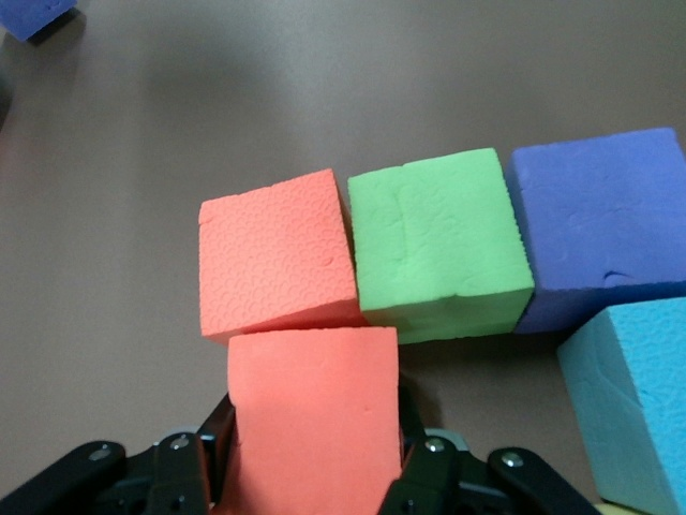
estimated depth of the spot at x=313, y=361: 13.6 centimetres
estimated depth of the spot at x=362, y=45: 28.5 centimetres
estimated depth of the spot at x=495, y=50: 26.1 centimetres
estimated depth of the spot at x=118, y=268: 24.7 centimetres
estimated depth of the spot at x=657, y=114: 22.2 centimetres
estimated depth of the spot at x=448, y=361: 19.1 centimetres
